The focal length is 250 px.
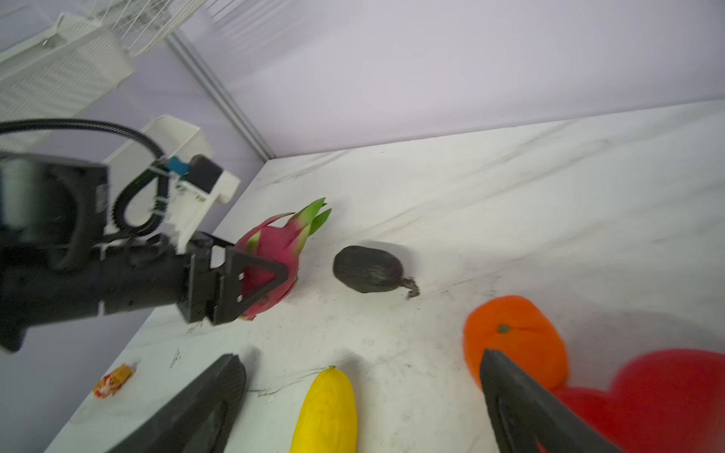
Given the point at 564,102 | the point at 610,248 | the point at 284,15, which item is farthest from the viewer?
the point at 284,15

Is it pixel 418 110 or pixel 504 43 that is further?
pixel 418 110

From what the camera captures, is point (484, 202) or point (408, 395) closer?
point (408, 395)

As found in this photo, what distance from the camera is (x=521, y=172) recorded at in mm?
336

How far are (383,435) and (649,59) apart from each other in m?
0.490

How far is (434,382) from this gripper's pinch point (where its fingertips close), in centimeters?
18.6

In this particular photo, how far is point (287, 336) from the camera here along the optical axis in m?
0.343

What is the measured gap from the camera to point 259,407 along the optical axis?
11.77 inches

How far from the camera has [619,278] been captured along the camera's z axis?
225 mm

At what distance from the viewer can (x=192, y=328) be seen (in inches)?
17.31

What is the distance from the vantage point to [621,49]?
304mm

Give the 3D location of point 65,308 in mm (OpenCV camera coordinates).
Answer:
(-216, 62, 187)

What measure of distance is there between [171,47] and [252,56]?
205mm

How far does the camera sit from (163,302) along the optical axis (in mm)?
236

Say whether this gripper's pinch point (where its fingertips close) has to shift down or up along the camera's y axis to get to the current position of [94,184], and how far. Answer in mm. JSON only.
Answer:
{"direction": "up", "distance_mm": 75}

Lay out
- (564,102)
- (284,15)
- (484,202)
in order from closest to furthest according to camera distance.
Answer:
(484,202) < (564,102) < (284,15)

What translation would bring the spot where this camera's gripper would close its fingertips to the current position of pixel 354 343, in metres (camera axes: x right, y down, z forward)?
(-0.003, 0.085, 0.202)

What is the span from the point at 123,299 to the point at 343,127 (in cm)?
47.3

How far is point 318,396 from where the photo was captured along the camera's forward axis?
9.07 inches

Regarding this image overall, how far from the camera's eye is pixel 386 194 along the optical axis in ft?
1.396

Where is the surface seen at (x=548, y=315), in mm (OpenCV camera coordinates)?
(173, 82, 231)

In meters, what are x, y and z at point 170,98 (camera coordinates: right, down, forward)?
(-0.428, -0.258, 0.579)

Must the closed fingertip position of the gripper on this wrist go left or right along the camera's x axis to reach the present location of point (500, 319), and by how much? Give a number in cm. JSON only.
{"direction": "right", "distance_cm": 10.6}

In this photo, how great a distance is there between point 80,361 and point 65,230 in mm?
491

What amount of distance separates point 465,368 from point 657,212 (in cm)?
23.1

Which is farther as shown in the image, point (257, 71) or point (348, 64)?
point (257, 71)

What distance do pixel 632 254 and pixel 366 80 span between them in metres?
0.430
